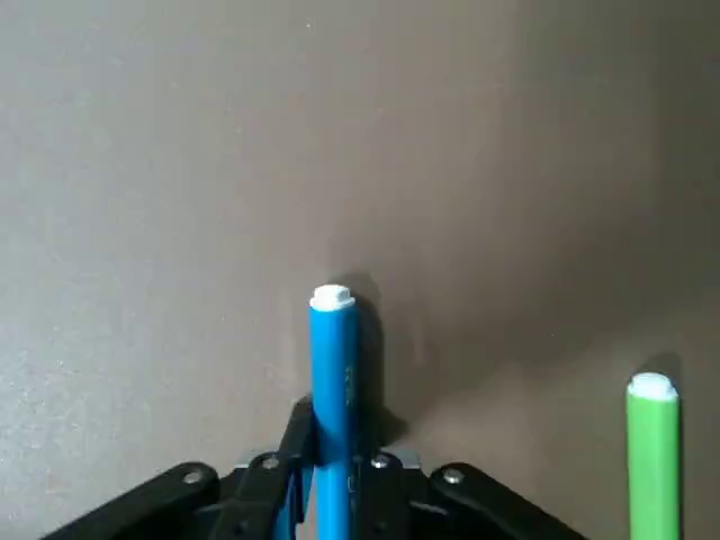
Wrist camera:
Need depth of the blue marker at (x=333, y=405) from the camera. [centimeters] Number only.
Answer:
13.6
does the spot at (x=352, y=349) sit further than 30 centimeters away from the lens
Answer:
No.
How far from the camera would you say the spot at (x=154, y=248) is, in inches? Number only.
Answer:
5.7
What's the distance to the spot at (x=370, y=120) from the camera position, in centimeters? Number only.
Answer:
14.3
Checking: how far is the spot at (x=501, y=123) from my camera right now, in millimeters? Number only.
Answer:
145
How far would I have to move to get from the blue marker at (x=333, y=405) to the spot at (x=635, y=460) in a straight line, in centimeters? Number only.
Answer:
11.5
